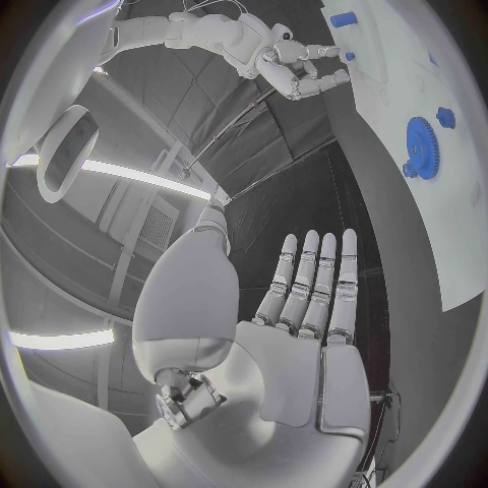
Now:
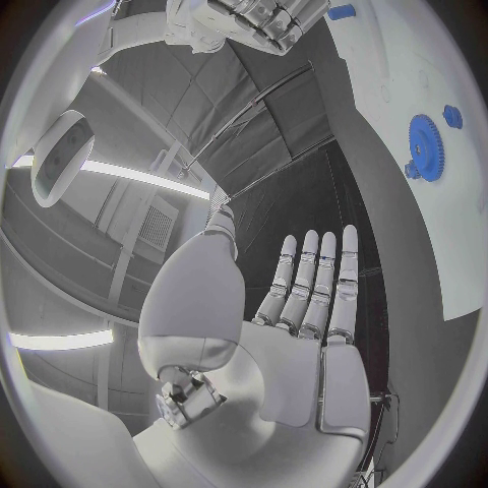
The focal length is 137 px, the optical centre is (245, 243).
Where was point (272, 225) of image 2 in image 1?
[274, 225]
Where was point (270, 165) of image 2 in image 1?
[271, 165]
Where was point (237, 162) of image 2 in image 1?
[238, 162]
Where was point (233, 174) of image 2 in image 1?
[234, 174]
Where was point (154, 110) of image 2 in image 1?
[155, 110]
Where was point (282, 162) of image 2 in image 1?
[283, 162]
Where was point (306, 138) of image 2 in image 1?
[307, 139]
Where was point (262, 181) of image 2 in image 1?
[263, 181]
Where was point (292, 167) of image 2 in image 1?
[293, 167]
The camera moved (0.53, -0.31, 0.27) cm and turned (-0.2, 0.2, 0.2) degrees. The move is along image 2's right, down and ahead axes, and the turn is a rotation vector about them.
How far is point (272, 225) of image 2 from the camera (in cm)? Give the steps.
Match in image 1: (274, 225)
Lens distortion: small
Without the rotation = (274, 225) rotated by (0.2, -0.2, -0.2) degrees = (273, 224)
Parallax in x = 273 - 272 = 1 px, too small to triangulate
Depth by eye ≈ 105.7 cm
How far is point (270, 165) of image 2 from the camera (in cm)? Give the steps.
Match in image 1: (271, 165)
Lens distortion: too large to triangulate
Depth by eye ≈ 120.5 cm
